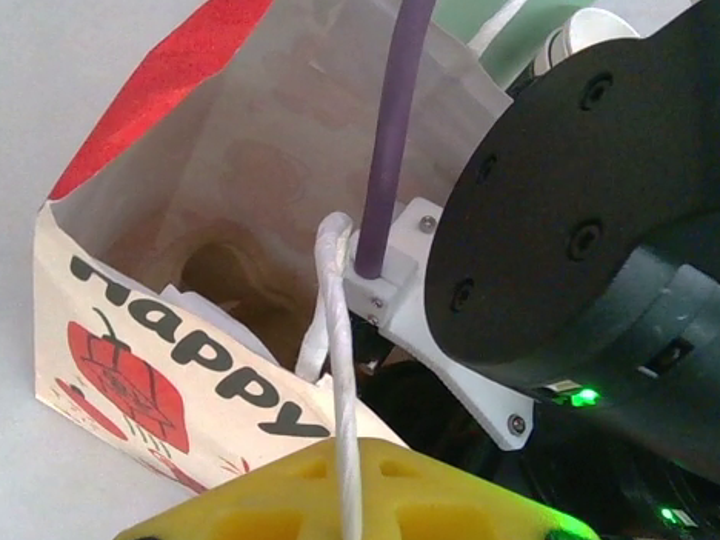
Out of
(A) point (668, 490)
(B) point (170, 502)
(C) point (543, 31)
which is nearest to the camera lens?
(A) point (668, 490)

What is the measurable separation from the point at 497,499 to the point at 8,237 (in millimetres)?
355

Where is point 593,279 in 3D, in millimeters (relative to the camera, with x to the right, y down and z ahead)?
(29, 1, 77)

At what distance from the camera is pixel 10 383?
32.5 centimetres

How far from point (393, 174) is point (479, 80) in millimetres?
82

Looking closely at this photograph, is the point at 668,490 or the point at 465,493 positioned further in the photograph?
the point at 668,490

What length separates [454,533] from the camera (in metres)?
0.074

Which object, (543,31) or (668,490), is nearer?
(668,490)

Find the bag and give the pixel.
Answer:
(182,393)

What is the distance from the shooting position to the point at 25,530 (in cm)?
30.8

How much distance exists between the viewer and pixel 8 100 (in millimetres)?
370

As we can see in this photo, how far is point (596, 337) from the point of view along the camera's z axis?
0.079 meters

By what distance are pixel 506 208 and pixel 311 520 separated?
0.058 metres

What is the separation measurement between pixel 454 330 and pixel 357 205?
18.0 cm

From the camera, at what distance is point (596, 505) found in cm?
16.9

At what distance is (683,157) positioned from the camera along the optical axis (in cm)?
7.0

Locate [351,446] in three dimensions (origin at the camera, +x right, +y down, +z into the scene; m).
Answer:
(-0.001, 0.022, 0.078)

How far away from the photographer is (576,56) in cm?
10.0
